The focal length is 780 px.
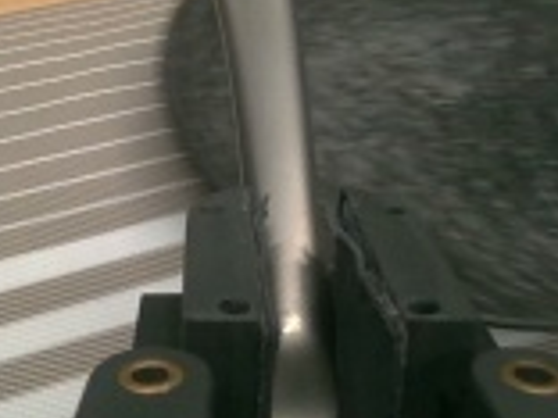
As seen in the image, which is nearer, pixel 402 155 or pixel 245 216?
pixel 245 216

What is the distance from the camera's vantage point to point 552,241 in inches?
9.19

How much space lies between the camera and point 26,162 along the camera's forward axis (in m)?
0.248

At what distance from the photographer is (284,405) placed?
8.7cm

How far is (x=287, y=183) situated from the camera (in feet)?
0.356

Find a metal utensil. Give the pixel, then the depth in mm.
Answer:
(255, 33), 128 mm

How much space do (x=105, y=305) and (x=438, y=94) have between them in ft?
0.455

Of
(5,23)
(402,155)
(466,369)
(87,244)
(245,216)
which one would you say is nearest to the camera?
(466,369)

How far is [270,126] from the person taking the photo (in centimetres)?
11.6

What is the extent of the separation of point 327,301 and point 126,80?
7.98 inches

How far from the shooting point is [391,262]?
87 millimetres

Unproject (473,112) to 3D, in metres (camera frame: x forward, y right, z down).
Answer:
(0.273, 0.066, -0.033)

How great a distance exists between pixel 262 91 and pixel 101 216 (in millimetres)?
129

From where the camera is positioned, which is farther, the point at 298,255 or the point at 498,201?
the point at 498,201

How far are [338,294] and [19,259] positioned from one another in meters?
0.152

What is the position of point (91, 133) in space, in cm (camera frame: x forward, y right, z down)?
(26.1, -6.4, -2.6)

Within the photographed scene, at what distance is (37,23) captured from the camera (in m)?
0.301

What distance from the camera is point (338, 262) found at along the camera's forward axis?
97 millimetres
